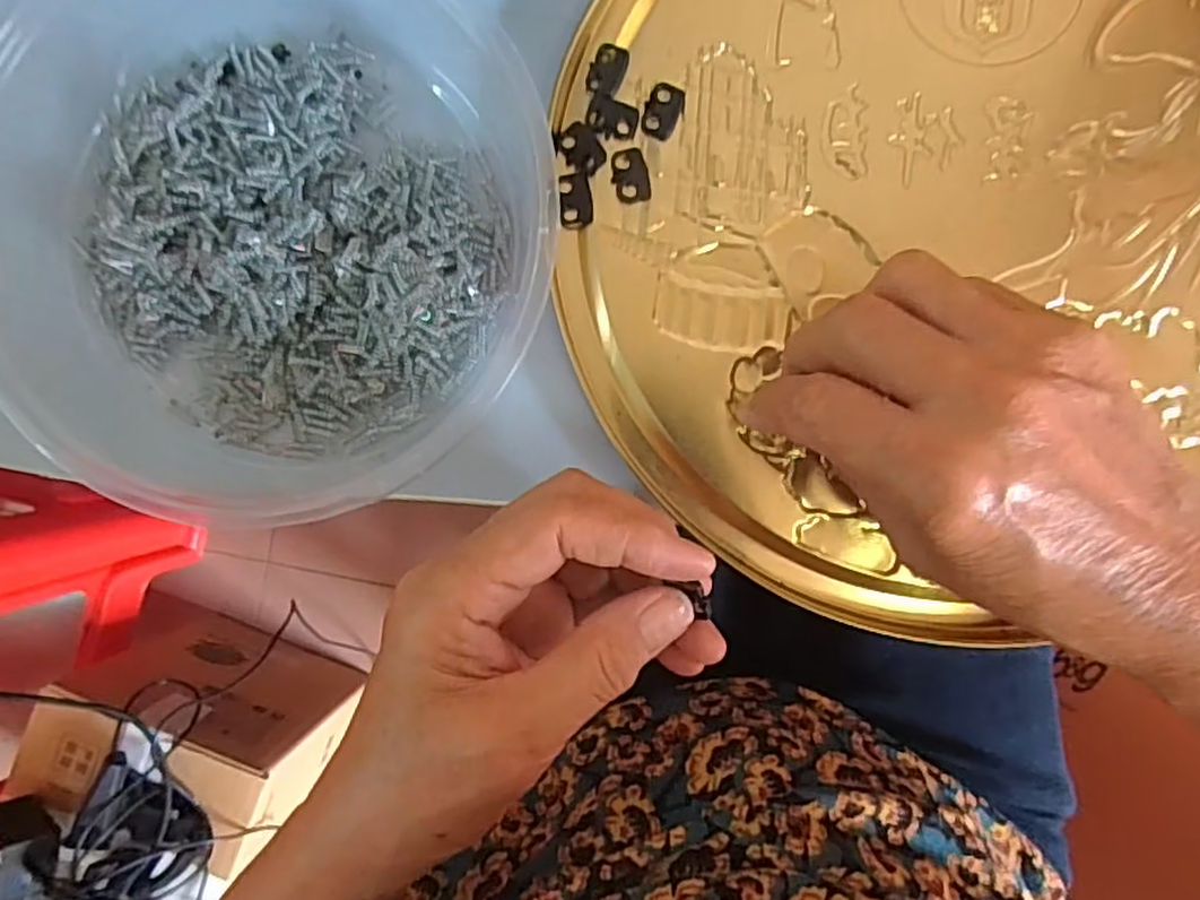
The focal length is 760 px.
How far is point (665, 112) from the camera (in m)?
0.27
